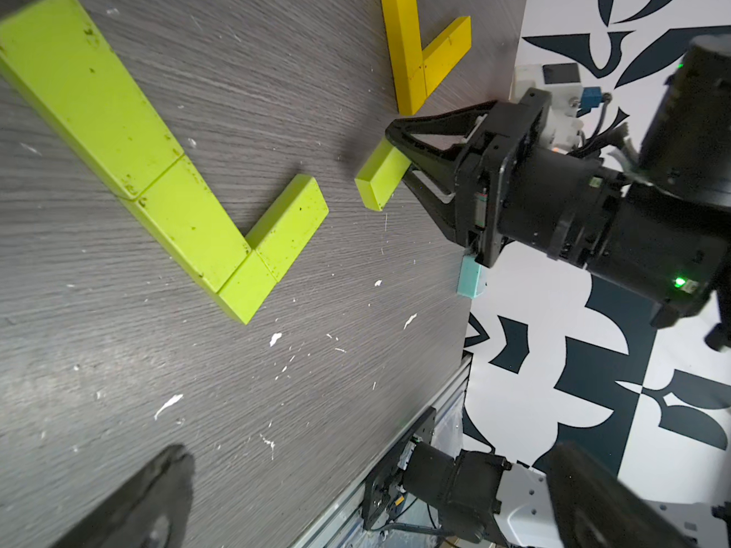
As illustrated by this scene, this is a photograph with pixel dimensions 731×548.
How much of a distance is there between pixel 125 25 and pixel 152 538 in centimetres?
16.2

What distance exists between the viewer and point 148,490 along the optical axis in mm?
82

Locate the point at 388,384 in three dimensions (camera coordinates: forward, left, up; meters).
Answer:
(0.445, -0.027, -0.120)

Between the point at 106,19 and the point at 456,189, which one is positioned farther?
the point at 456,189

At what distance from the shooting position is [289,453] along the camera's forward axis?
30.4 cm

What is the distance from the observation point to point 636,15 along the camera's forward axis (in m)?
0.569

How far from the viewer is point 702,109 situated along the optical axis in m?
0.149

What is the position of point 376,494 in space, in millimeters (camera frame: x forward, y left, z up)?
(456, -14, -245)

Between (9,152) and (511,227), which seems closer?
(9,152)

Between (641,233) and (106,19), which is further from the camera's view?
(641,233)

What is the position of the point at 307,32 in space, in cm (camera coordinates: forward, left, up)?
(21.7, 3.5, 13.6)

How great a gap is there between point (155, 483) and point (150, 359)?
0.375ft

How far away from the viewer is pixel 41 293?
0.454 feet

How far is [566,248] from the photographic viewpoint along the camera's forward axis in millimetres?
213

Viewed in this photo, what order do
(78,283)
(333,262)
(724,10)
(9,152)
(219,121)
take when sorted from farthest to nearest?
(724,10), (333,262), (219,121), (78,283), (9,152)

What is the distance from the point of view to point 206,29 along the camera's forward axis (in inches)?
6.57

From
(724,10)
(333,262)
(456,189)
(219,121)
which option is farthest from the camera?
(724,10)

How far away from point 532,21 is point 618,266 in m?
0.620

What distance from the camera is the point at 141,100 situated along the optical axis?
139 millimetres

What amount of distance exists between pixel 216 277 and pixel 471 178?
0.482 feet

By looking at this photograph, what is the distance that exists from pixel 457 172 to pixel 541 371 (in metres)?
0.610

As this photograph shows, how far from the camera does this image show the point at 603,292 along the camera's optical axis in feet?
2.100

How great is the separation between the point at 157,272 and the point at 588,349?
705mm
